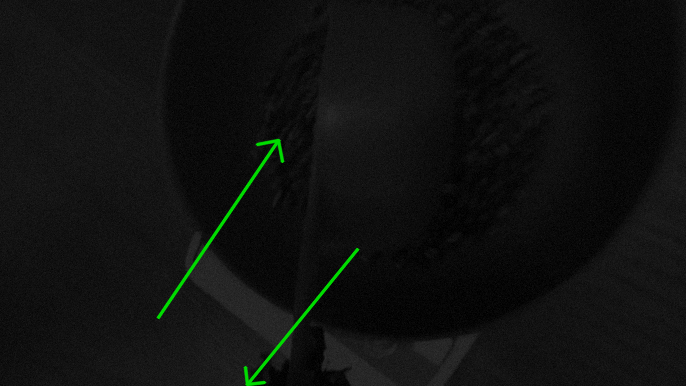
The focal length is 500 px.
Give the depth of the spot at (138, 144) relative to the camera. Approx. 0.314 meters
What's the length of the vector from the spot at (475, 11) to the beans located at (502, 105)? Approx. 0.041 meters
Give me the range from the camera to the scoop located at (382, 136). Approx. 0.124 meters
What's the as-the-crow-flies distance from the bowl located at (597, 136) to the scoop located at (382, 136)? Approx. 0.097 meters
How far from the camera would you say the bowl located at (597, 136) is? Approx. 0.180 meters
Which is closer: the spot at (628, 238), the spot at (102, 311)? The spot at (628, 238)
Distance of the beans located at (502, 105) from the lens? Approx. 0.202 meters
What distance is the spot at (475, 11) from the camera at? Approx. 0.209 meters
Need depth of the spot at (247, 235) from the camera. Approx. 0.195 meters
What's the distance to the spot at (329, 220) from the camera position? Approx. 0.131 meters
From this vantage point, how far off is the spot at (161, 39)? Approx. 0.311 meters
